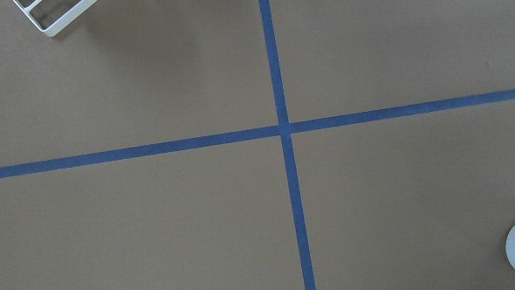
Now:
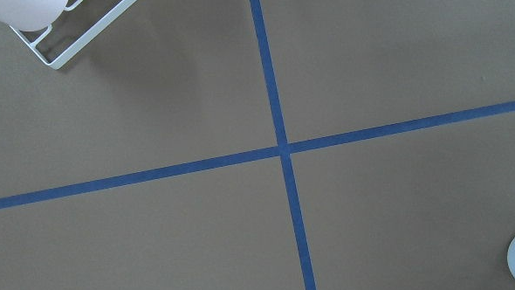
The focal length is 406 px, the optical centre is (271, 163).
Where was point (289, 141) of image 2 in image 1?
[290, 121]
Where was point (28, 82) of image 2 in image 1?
[20, 49]
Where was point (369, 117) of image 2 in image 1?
[373, 99]
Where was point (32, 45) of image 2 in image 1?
[26, 10]
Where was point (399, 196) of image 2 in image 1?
[400, 181]
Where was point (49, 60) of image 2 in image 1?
[43, 27]
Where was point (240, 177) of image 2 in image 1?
[239, 156]
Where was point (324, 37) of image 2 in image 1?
[329, 14]
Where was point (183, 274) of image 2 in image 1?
[177, 253]
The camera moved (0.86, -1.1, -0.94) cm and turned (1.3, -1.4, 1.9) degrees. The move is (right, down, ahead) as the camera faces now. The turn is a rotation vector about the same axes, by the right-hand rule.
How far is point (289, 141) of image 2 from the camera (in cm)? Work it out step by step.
Match in image 1: (290, 121)
Lens distortion: small
Corrected for the turn = (290, 121) rotated by (-1.3, 1.4, -1.9) degrees = (299, 129)
Disparity in y = 129 - 141 = -12 px
Pixels from centre = 129 - 163 = -34 px
Depth = (focal length * move down - pixels from centre * move ahead) / disparity = (406 * (-1.1) - (-34) * (-0.94)) / (-12) = (-446.6 - 31.96) / (-12) = -478.56 / (-12) = 39.9 cm
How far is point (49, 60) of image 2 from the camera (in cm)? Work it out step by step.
Match in image 1: (43, 27)
Lens distortion: small
Corrected for the turn = (43, 27) rotated by (-1.3, 1.4, -1.9) degrees = (53, 46)
Disparity in y = 46 - 60 = -14 px
Pixels from centre = 46 - 163 = -117 px
Depth = (focal length * move down - pixels from centre * move ahead) / disparity = (406 * (-1.1) - (-117) * (-0.94)) / (-14) = (-446.6 - 109.98) / (-14) = -556.58 / (-14) = 39.8 cm
